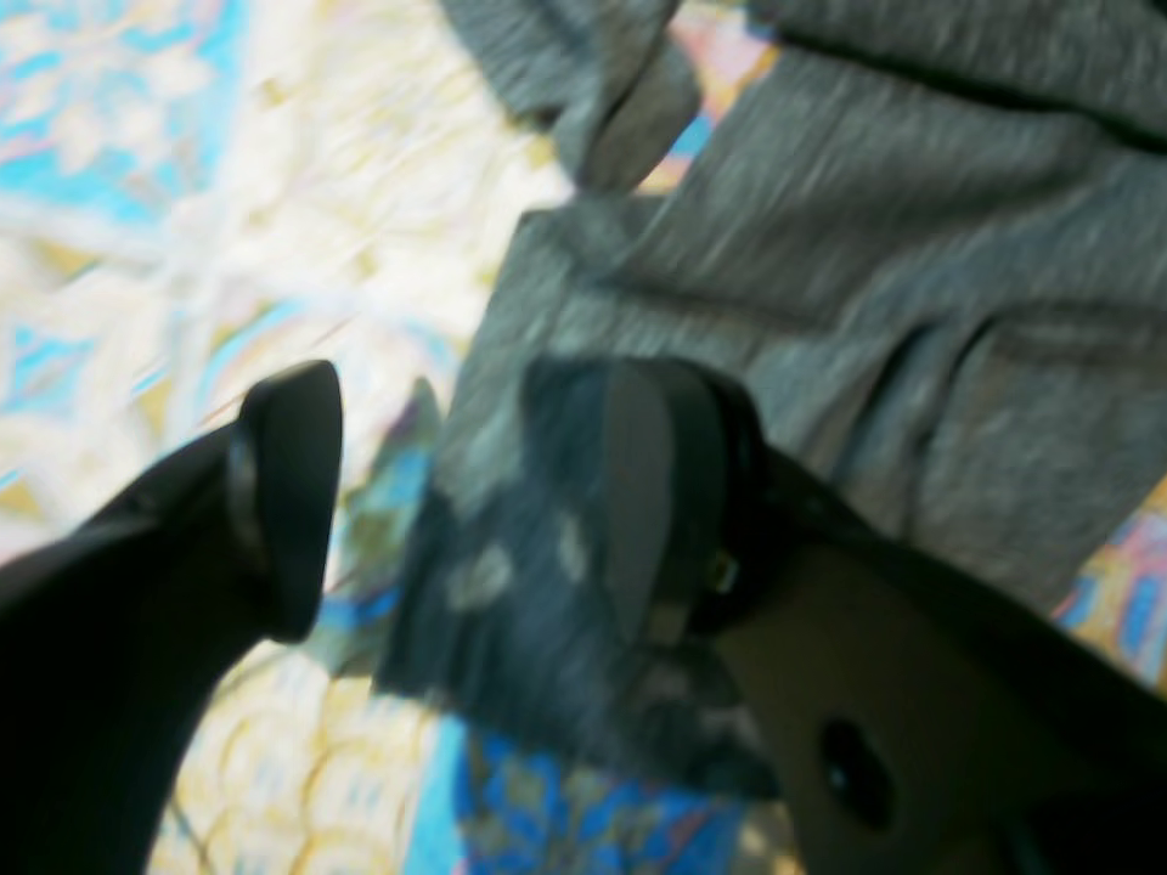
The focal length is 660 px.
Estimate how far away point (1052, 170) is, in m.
0.151
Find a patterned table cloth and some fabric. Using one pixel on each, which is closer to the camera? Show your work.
Patterned table cloth: at (74, 208), depth ≈ 18.8 cm
Fabric: at (950, 259), depth ≈ 15.4 cm
Comparison: 15.4 < 18.8
Answer: fabric
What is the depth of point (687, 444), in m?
0.077
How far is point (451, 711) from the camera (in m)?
0.188
